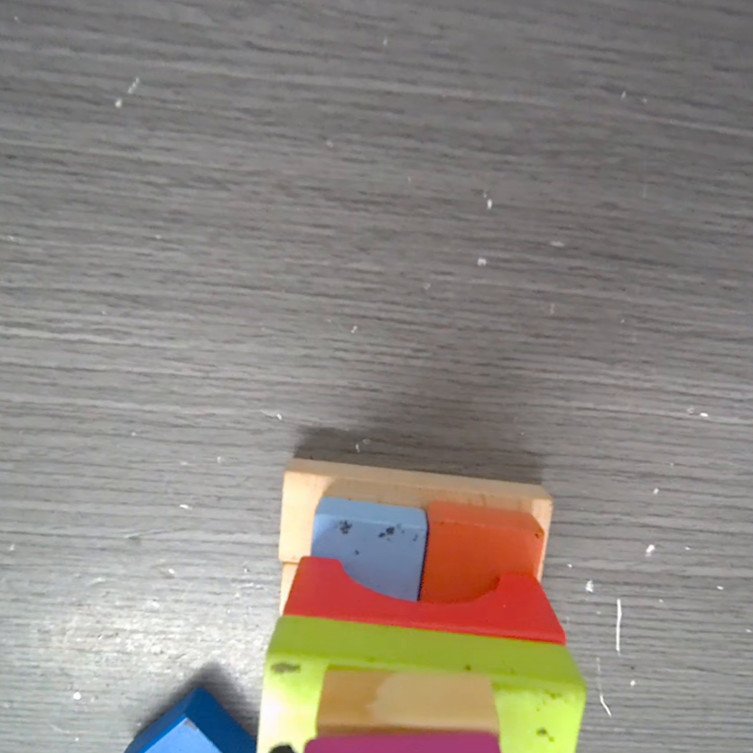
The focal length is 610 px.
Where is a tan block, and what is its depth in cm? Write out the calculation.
Location: (372, 701)
Endpoints: (319, 702), (495, 702)
Size in the image = 495 − 319 = 176 px
True size ≈ 2.9 cm
Depth = focal length × true size / size in the image = 610 × 2.9 / 176 = 10.1 cm
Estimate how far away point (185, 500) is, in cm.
17.6
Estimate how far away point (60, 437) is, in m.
0.171
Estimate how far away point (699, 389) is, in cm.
17.5
